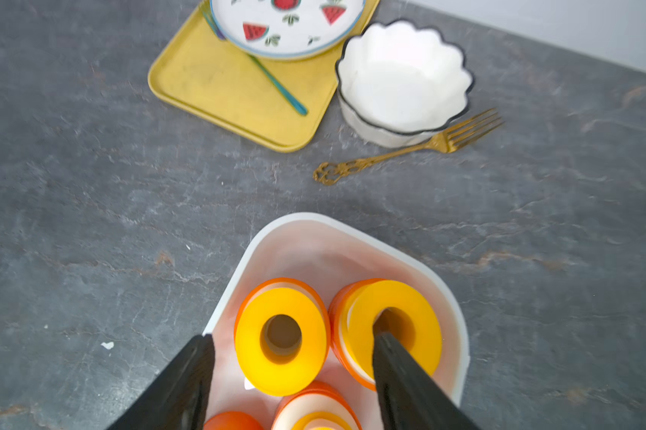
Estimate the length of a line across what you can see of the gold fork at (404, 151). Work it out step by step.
True size ≈ 22.7 cm
Endpoints: (315, 180), (502, 120)
Size in pixels = √((502 - 315)² + (180 - 120)²) = 196 px
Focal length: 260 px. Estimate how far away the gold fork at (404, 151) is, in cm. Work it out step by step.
Depth = focal length · true size / size in pixels = 260 · 22.7 / 196 = 30.1 cm
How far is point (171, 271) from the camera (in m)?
0.253
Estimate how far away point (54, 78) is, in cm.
33.7
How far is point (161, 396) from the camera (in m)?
0.064
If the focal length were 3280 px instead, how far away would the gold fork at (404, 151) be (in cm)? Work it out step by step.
Depth = focal length · true size / size in pixels = 3280 · 22.7 / 196 = 379.9 cm
